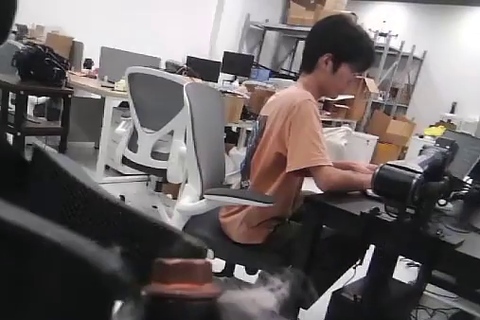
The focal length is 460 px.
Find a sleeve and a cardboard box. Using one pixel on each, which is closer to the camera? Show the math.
Sleeve: at (307, 151), depth ≈ 156.1 cm
Cardboard box: at (395, 130), depth ≈ 587.6 cm
Depths: 156.1 < 587.6
Closer: sleeve
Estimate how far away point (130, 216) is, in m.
0.165
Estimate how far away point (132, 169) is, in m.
3.220
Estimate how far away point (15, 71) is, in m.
2.421
